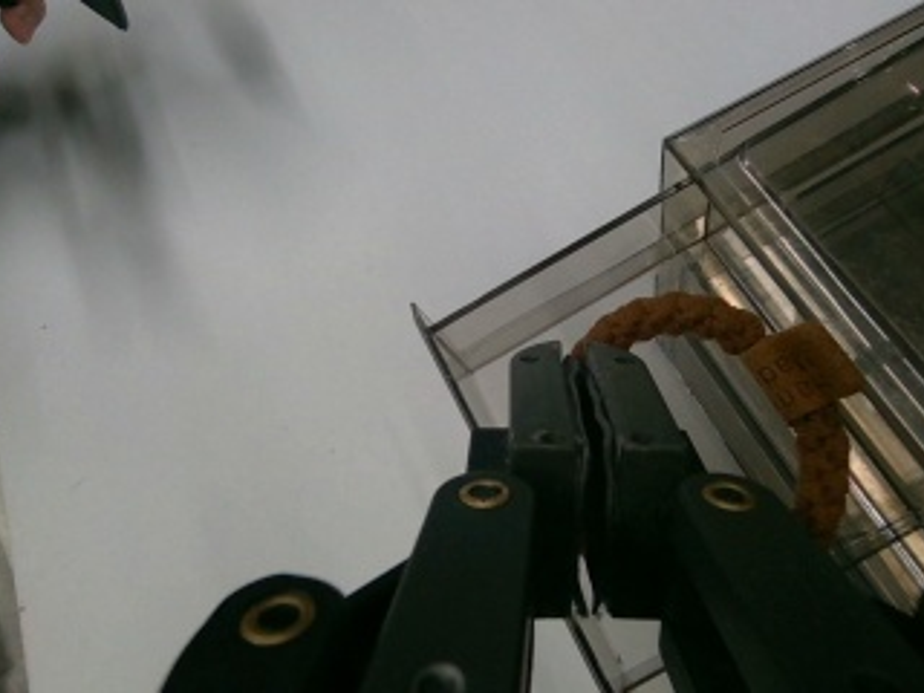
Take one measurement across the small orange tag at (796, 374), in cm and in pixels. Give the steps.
Actual size ~ 1.2 cm
Endpoints: (769, 393), (838, 346)
Apparent size = sqrt((838 - 769)**2 + (393 - 346)**2) = 83 px
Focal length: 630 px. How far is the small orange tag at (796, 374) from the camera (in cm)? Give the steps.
Depth = focal length * actual size / apparent size = 630 * 1.2 / 83 = 9.1 cm
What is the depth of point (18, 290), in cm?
28.8
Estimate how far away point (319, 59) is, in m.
0.300
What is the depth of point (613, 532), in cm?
7.7
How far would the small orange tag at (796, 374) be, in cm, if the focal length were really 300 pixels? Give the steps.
Depth = focal length * actual size / apparent size = 300 * 1.2 / 83 = 4.3 cm
